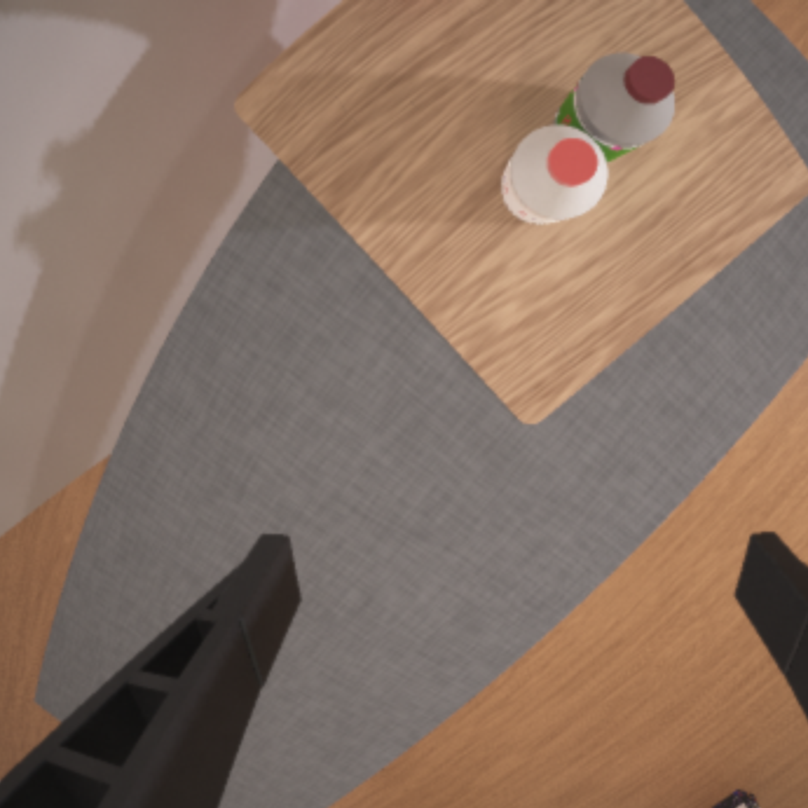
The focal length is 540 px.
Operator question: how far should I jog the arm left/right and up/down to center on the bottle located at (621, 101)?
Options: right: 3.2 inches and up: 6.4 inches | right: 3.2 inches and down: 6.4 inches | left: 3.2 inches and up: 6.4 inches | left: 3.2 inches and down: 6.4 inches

right: 3.2 inches and up: 6.4 inches

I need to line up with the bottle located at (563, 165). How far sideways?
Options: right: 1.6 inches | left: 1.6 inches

right: 1.6 inches

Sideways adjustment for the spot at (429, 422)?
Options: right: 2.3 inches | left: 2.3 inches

left: 2.3 inches

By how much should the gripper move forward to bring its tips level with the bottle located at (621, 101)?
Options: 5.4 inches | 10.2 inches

10.2 inches

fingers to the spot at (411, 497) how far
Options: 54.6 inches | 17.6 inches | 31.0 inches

17.6 inches

